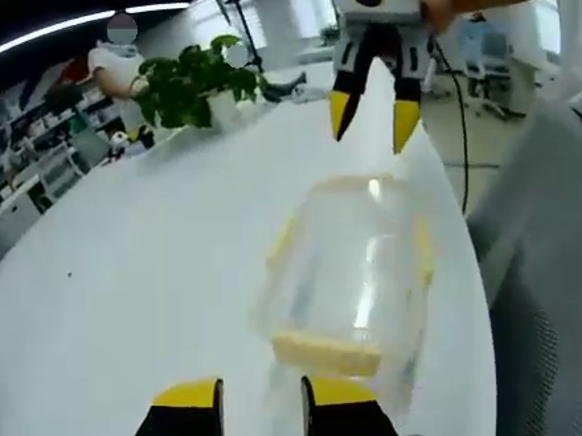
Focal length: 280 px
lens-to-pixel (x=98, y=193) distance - 26.0 inches
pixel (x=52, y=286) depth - 14.0 inches
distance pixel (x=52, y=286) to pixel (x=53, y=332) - 5.3 inches
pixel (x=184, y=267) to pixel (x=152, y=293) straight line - 2.0 inches
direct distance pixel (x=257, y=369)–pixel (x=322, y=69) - 59.6 inches
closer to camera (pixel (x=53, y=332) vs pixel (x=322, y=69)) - pixel (x=53, y=332)
